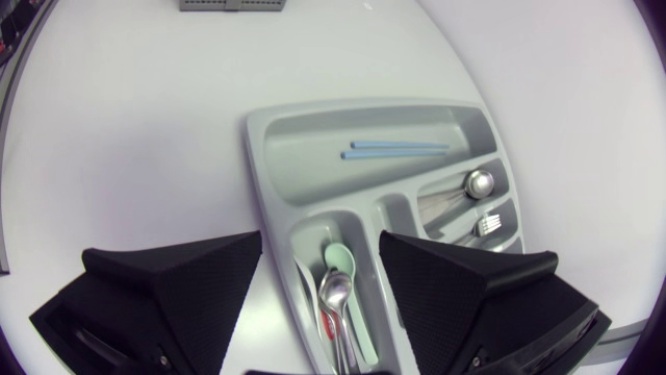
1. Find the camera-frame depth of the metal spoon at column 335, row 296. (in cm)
17.8 centimeters.
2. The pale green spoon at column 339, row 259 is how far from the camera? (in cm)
Depth: 18.3 centimeters.
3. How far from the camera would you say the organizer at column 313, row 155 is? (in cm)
Close to 22.1 centimeters.
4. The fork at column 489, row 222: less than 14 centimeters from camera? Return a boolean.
false
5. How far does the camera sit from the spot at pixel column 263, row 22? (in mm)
About 249 millimeters.
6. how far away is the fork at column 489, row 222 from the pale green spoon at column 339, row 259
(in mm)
That's roughly 249 millimeters.
